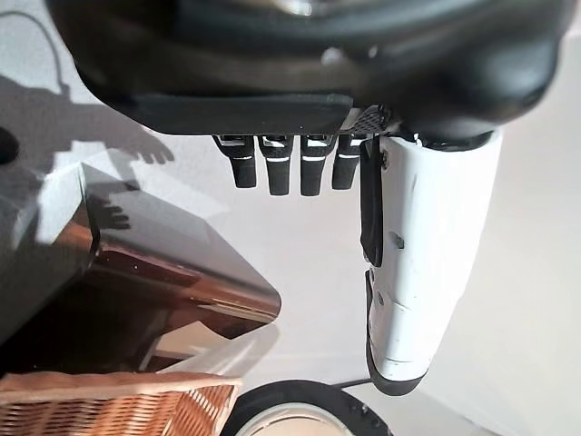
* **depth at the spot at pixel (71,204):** 51.9cm
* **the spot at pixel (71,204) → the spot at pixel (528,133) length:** 143.6cm
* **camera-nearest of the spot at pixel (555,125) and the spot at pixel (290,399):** The spot at pixel (290,399)
